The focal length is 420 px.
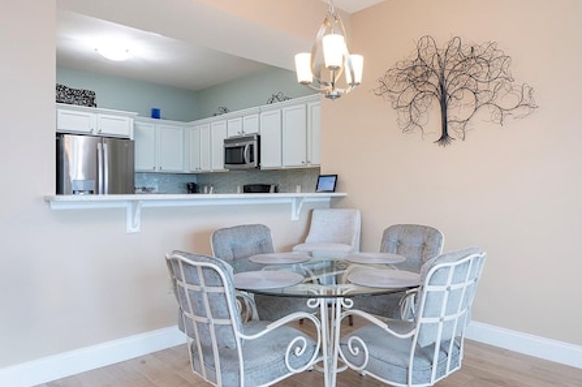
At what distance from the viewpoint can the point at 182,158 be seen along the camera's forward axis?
6.98 meters

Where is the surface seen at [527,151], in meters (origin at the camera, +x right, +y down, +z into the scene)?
(1.70, -0.30, 2.81)

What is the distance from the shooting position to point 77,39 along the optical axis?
492 centimetres

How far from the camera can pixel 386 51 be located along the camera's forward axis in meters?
3.75

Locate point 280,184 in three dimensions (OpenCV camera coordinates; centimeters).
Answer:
(-13, -13, 599)

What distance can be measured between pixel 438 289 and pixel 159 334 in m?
2.29

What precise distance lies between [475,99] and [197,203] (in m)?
2.32

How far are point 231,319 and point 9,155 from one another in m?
1.82

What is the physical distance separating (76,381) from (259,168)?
3.42 meters

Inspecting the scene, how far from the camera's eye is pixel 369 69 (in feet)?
12.8

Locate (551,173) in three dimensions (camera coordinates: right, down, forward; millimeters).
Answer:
(1804, -135, 2701)

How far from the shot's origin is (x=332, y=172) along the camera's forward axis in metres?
4.28

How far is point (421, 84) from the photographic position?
3436mm

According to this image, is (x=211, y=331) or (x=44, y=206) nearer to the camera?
(x=211, y=331)

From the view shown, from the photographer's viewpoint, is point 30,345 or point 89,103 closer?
point 30,345

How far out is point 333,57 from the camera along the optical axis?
2.13 metres

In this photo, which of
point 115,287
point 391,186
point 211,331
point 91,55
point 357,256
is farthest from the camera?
point 91,55

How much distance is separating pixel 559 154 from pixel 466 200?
2.43 ft

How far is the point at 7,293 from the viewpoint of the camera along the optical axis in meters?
2.60

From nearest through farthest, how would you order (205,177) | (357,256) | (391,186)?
1. (357,256)
2. (391,186)
3. (205,177)

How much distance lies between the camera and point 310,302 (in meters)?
1.83

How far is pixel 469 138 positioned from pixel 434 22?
3.44 feet
